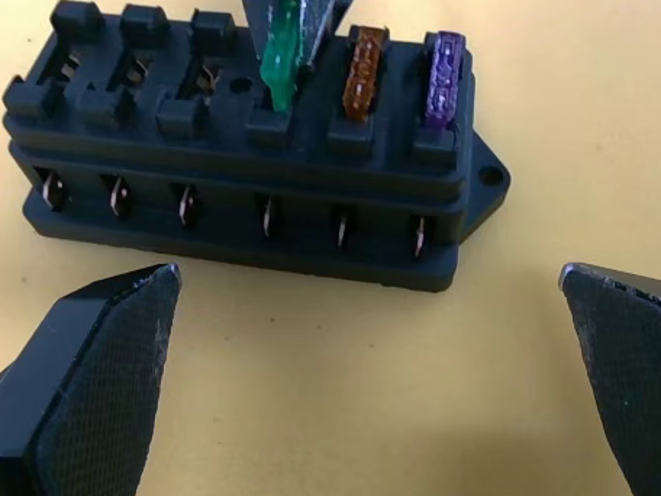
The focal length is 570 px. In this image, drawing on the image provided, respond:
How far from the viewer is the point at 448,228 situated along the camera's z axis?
0.351 ft

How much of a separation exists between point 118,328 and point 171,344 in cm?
4.0

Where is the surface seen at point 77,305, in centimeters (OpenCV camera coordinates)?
(-3.3, 0.7, 7.4)

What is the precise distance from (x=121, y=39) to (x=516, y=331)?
98 millimetres

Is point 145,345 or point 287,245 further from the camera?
point 287,245

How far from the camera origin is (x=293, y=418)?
0.105 metres

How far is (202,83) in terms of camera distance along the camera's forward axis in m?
0.114

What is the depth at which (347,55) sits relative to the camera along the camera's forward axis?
0.107 metres

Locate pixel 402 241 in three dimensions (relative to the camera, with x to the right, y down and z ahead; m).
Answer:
(0.014, -0.001, 0.113)

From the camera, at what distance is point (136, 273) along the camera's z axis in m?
0.093

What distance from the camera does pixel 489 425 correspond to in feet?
0.337

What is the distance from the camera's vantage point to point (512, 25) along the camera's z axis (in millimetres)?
155

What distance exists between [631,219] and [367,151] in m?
0.064

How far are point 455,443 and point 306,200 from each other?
51mm

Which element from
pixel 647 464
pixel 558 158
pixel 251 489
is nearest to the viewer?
pixel 647 464

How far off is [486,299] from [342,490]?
46 mm

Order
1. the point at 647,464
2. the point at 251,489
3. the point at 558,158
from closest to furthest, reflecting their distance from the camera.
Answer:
the point at 647,464
the point at 251,489
the point at 558,158

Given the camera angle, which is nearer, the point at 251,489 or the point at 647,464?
the point at 647,464

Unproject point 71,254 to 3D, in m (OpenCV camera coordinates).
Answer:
(-0.057, 0.001, 0.125)

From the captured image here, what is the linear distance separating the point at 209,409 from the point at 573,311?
0.219ft

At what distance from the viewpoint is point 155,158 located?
0.107m

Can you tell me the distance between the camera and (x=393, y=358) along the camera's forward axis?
0.111 m

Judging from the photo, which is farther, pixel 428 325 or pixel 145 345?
pixel 428 325
